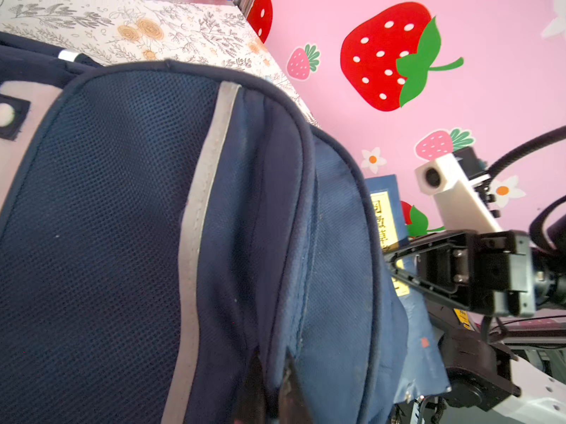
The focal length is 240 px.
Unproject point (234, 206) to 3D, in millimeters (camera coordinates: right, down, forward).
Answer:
(-21, -2, 100)

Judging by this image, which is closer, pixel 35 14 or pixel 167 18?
pixel 35 14

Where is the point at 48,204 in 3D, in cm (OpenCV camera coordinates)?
(-11.8, -0.4, 11.4)

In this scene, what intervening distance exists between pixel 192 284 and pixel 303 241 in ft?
0.18

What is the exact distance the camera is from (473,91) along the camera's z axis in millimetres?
458

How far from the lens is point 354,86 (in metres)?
0.56

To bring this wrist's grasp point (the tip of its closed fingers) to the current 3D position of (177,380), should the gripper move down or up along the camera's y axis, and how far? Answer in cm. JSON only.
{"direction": "down", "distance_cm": 1.7}

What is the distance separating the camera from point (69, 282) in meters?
0.11

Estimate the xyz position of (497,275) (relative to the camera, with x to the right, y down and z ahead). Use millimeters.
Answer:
(171, 48, 195)

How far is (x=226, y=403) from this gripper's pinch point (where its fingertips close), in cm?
2.5

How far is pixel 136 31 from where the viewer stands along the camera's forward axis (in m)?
0.37

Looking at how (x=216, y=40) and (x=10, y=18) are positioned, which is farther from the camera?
(x=216, y=40)

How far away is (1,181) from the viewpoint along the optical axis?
0.443 feet

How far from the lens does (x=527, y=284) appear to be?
0.19m

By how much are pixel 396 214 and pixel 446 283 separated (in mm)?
72

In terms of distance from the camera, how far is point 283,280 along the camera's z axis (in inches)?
3.27

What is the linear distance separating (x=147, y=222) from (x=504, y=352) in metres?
0.44

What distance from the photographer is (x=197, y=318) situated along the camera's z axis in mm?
105

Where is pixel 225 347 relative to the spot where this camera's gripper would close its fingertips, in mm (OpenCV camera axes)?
(-20, -1, 7)

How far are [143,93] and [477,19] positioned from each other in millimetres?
546

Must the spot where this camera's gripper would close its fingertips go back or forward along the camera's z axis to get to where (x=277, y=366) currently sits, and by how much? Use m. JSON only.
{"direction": "back", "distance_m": 0.019}

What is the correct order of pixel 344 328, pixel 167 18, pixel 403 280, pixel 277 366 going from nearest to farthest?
pixel 277 366 → pixel 344 328 → pixel 403 280 → pixel 167 18

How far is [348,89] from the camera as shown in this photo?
1.885ft

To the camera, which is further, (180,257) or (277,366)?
(180,257)

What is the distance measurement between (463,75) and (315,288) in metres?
0.54

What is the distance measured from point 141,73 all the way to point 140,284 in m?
0.10

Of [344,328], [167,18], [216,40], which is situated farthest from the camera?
[216,40]
